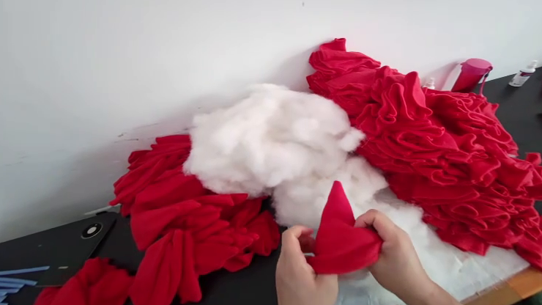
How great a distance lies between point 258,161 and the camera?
0.45 m

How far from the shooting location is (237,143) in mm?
447

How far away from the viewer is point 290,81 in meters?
0.55

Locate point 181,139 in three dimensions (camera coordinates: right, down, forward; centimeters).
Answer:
(-23.0, -5.0, 63.4)

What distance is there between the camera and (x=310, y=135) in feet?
1.36

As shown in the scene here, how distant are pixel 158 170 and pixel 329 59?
52.5cm

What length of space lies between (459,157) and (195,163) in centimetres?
47.5

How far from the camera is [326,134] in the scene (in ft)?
1.36

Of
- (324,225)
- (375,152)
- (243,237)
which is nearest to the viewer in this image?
(324,225)

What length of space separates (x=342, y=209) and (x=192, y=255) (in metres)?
0.31

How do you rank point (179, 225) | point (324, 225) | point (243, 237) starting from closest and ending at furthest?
point (324, 225), point (243, 237), point (179, 225)

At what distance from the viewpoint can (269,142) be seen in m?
0.47

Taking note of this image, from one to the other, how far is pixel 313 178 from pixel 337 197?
138mm

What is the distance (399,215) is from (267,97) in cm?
39.2

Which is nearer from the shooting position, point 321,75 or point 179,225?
point 321,75

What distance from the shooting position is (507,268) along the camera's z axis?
45.7 cm

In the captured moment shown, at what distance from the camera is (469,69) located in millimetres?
615

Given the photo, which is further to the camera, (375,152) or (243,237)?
(243,237)

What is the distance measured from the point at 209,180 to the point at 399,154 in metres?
0.37

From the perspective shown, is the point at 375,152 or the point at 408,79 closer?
the point at 408,79

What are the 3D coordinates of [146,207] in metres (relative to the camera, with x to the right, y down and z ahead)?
(-0.277, 0.155, 0.605)

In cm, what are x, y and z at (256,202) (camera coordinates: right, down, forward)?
(-3.0, 15.1, 61.2)

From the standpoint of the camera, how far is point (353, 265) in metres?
0.29
